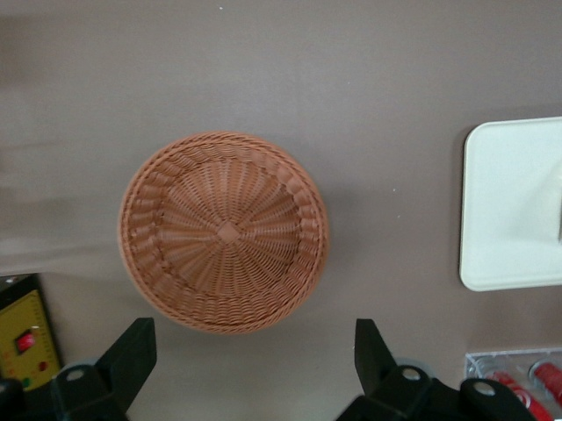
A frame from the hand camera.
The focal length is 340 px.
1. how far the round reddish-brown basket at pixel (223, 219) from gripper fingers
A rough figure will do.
36 centimeters
